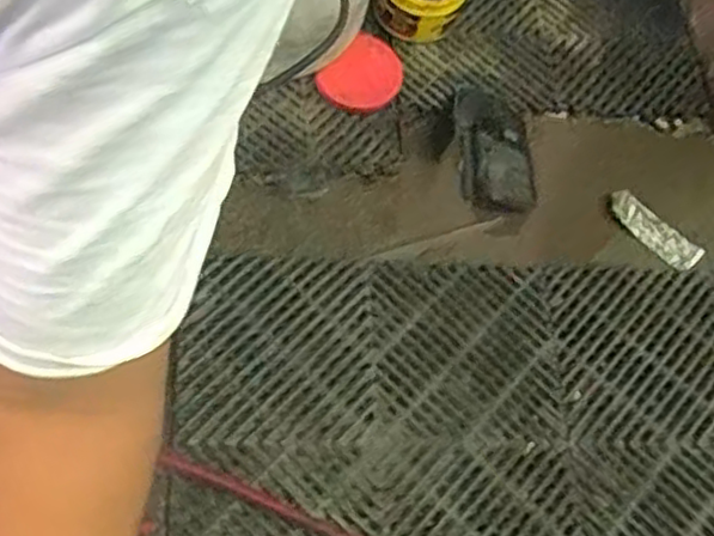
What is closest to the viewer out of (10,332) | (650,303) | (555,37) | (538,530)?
(10,332)

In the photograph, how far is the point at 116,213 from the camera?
0.861 feet

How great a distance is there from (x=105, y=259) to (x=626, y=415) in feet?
2.249

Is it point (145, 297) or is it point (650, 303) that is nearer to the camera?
point (145, 297)

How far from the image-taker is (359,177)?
906 mm

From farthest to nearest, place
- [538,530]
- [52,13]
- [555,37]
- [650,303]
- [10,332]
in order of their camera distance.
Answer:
[555,37], [650,303], [538,530], [10,332], [52,13]

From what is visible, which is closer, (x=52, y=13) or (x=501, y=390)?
(x=52, y=13)

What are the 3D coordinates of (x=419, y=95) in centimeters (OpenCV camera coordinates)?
(7.2, -20.3, 94.0)

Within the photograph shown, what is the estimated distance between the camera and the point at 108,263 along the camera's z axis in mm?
279

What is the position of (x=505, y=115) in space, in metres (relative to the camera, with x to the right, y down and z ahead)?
(0.172, -0.177, 0.935)

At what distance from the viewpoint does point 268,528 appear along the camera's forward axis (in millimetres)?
731

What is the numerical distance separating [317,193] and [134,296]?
23.22 inches

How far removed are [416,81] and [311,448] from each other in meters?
0.449

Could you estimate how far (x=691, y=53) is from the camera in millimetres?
993

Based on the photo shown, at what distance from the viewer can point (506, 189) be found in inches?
36.53

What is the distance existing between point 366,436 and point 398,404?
0.159 feet

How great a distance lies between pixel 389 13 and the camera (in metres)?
0.931

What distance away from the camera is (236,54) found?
0.803ft

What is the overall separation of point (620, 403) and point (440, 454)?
0.202 meters

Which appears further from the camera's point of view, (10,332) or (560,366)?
(560,366)

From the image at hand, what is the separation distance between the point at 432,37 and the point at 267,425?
48.8 cm

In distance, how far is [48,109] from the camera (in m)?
0.238

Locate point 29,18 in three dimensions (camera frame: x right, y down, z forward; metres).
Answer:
(-0.088, -0.067, 0.208)
